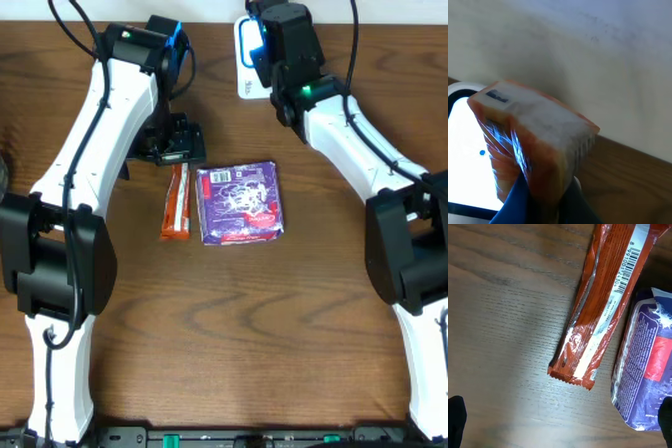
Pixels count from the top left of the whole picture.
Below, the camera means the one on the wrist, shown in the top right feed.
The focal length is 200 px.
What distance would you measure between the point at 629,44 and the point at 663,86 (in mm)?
60

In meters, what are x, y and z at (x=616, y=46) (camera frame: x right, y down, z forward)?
(0.045, -0.052, 0.164)

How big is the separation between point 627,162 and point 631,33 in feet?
0.640

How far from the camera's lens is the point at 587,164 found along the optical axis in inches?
10.44

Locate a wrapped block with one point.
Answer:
(531,134)

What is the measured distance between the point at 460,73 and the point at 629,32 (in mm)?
173

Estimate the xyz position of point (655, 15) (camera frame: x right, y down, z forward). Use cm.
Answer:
(6.4, -6.5, 14.1)

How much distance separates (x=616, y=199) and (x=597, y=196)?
0.088ft

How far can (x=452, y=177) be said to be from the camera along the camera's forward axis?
4.85 inches

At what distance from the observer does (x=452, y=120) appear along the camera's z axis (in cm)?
13.4

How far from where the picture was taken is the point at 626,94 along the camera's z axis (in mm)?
207

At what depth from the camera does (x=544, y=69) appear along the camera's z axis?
0.630 ft

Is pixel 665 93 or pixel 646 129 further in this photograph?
pixel 646 129

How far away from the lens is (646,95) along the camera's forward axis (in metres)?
0.206

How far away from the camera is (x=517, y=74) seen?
20.2 centimetres

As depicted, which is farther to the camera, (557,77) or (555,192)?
(557,77)

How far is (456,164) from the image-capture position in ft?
0.413

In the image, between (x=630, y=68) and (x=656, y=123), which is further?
(x=656, y=123)
